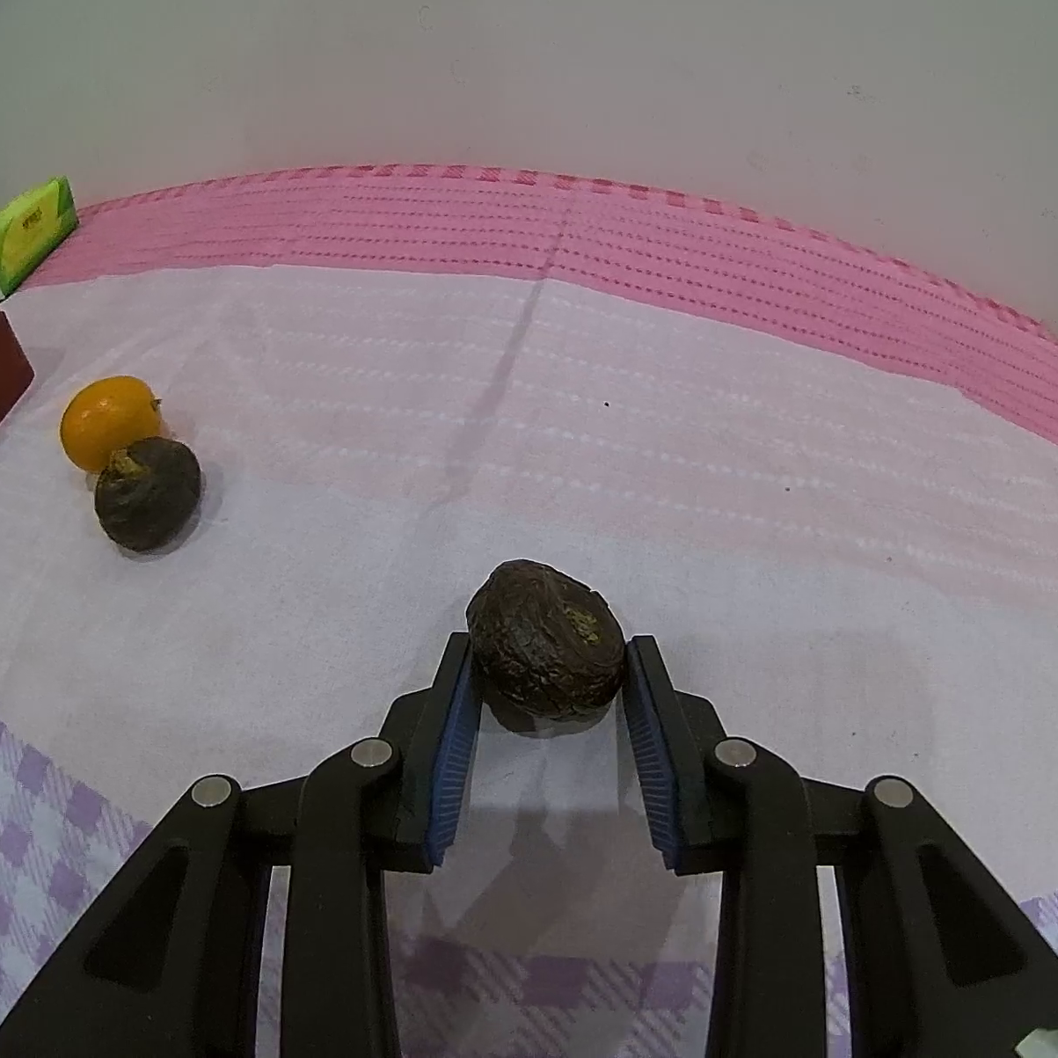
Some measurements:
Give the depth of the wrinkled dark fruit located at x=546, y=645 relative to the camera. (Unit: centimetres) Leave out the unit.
10.5
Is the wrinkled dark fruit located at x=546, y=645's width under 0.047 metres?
yes
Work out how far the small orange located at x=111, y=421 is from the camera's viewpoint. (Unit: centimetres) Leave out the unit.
13.1
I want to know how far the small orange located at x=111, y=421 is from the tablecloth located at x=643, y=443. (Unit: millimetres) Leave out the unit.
181
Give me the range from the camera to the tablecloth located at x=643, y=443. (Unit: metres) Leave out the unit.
0.181
